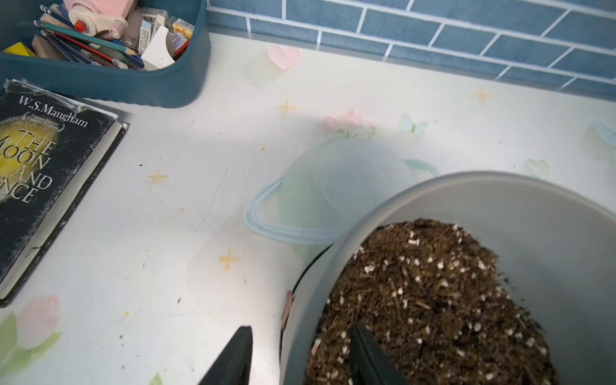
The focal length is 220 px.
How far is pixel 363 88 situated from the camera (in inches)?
13.58

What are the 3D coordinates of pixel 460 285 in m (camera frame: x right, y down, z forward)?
(0.108, 0.050, 0.145)

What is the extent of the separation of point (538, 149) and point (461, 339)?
381mm

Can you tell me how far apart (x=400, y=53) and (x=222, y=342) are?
49.5 cm

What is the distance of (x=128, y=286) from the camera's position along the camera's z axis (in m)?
0.234

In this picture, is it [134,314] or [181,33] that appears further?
[181,33]

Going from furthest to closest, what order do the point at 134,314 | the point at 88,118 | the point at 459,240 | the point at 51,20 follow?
the point at 51,20
the point at 88,118
the point at 134,314
the point at 459,240

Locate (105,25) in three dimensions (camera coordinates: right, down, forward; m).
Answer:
(-0.244, -0.211, 0.269)

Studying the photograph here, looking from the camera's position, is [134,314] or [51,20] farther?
[51,20]

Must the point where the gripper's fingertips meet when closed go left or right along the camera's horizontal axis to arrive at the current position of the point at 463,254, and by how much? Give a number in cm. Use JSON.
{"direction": "right", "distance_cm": 11.2}

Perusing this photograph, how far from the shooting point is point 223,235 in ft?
0.848

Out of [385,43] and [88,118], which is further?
[385,43]

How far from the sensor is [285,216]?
0.271m

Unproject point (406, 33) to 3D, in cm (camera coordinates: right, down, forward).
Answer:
(17.4, -26.8, 35.6)

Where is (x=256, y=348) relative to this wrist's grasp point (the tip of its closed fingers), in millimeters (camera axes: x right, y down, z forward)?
(-46, 89, 131)

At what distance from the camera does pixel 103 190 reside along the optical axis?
263 mm

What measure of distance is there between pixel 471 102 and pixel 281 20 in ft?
1.122

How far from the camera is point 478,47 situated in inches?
14.32

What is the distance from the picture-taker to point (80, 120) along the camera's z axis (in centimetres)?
26.4

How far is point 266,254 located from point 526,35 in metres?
0.507

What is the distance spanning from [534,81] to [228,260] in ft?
1.996

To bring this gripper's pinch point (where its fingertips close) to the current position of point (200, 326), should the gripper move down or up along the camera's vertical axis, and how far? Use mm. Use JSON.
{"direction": "down", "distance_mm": 69}

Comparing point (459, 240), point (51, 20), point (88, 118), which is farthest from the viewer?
point (51, 20)

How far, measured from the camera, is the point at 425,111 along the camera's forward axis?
0.345 m

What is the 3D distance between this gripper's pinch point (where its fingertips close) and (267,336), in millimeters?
161

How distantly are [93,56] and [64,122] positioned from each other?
8.6 centimetres

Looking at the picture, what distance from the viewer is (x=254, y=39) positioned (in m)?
0.375
